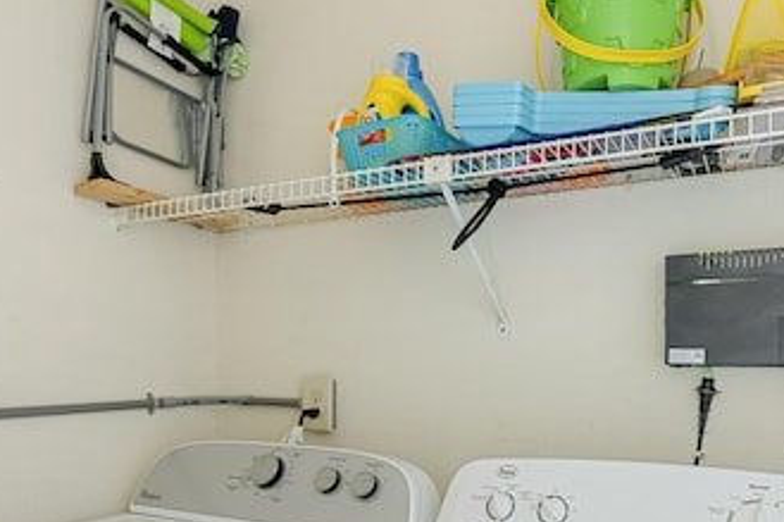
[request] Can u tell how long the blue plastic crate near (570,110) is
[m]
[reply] 0.42
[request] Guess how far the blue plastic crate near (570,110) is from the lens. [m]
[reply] 1.15
